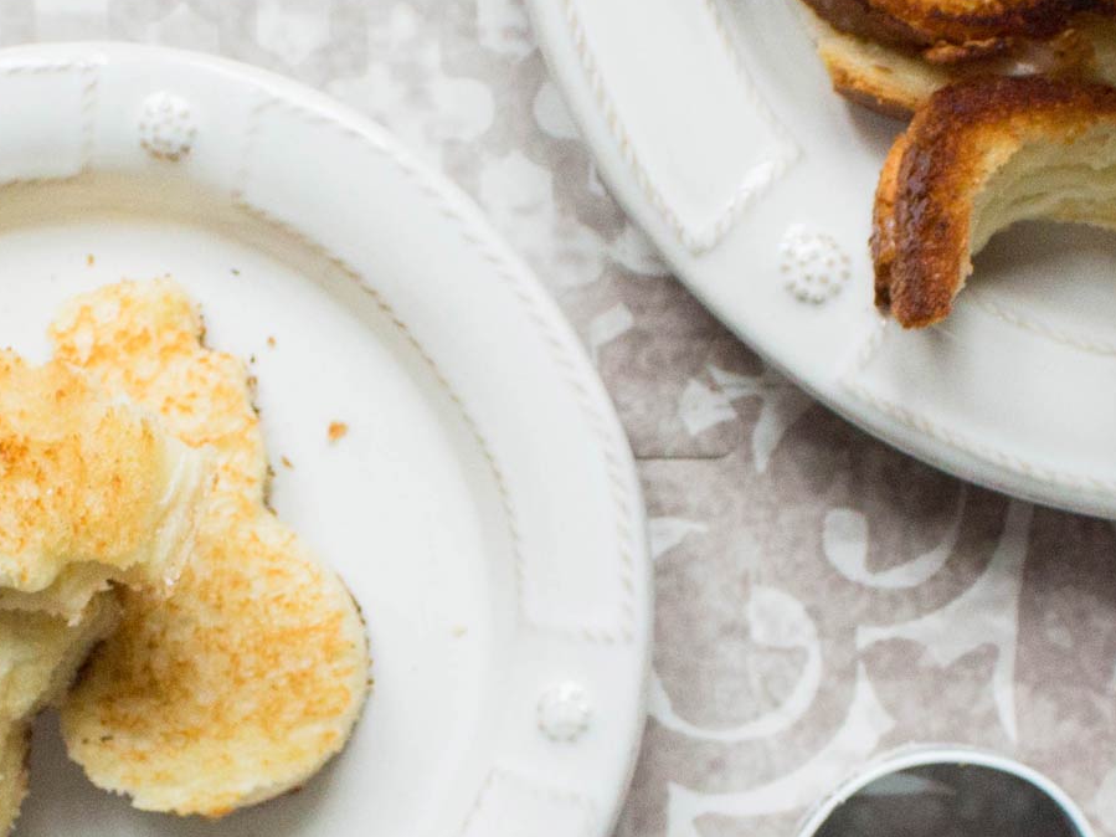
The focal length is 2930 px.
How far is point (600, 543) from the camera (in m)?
0.47
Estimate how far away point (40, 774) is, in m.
0.48
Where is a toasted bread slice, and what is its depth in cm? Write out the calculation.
Pixel: (230, 605)
Endpoints: (158, 283), (242, 807)
Size in pixels = √((242 - 158)² + (807 - 283)²) = 531 px
True size ≈ 8.4 cm
Distance from the camera = focal length × true size / size in pixels = 2930 × 8.4 / 531 = 46.4 cm
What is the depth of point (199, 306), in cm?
47.7
